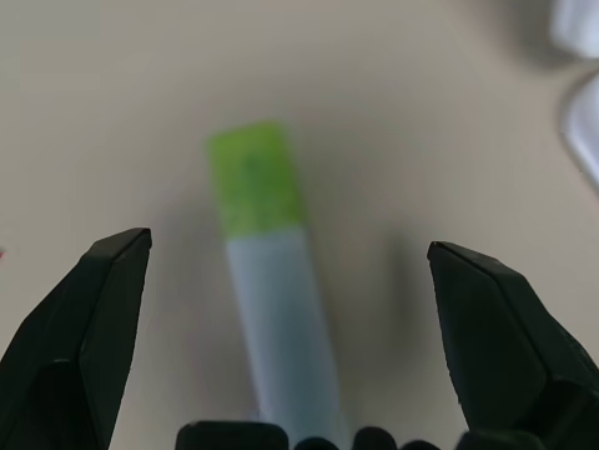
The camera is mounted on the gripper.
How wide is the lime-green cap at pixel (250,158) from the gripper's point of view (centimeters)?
It's about 2.5 cm across.
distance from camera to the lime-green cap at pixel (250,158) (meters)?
I'd say 0.154 m.
